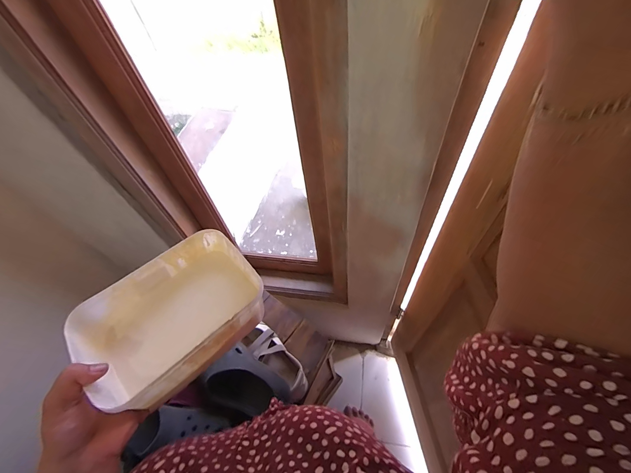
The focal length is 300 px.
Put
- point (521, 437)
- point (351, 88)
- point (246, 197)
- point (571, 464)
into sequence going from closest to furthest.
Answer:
point (571, 464) < point (521, 437) < point (351, 88) < point (246, 197)

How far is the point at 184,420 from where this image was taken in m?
0.54

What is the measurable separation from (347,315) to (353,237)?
1.401 feet

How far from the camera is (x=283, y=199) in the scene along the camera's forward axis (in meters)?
1.66

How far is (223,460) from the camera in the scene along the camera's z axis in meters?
0.28

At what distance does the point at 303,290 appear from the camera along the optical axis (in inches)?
36.77

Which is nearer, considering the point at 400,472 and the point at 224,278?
the point at 400,472

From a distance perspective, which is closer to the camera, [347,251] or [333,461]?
[333,461]

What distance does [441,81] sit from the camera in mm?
332

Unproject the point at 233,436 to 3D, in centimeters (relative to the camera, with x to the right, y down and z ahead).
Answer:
(-8.7, 21.2, 31.5)

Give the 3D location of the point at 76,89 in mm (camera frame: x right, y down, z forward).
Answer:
(-373, -230, 466)

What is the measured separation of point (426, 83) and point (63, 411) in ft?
1.62

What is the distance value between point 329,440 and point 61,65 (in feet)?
2.02

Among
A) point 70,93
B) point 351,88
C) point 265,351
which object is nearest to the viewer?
point 351,88

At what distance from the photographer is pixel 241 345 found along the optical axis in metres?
0.65

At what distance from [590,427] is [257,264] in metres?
0.86

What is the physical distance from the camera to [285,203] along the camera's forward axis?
64.53 inches

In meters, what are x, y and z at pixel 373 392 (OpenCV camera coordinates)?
(0.224, 0.607, 1.158)

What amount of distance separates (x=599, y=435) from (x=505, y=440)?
4.6 centimetres

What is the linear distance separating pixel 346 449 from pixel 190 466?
0.14 metres

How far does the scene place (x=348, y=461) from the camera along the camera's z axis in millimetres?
250

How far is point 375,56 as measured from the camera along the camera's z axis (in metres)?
0.32

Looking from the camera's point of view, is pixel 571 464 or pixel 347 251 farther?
pixel 347 251
